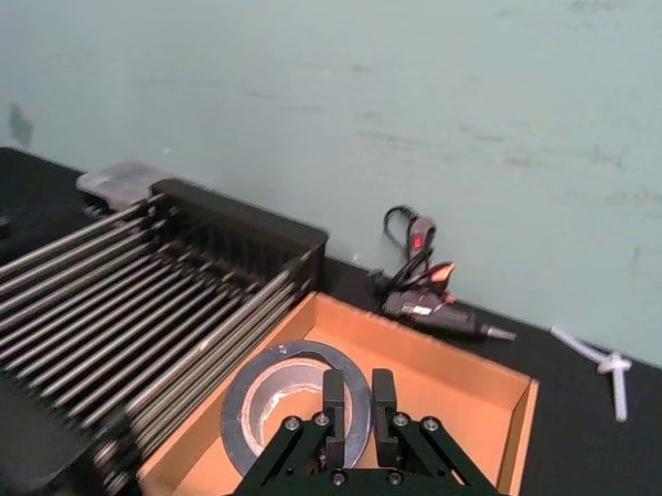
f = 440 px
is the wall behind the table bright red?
No, it's a pale blue-green.
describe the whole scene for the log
A gripper reaches over an open orange-brown box holding a roll of grey tape, on a black surface. To the left is a rack of parallel metal rollers with a clear case behind it. A dark corded tool and a white crossed piece sit to the right, near a scuffed pale wall.
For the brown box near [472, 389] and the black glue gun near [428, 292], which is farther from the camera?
The black glue gun is deeper.
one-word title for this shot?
Workbench
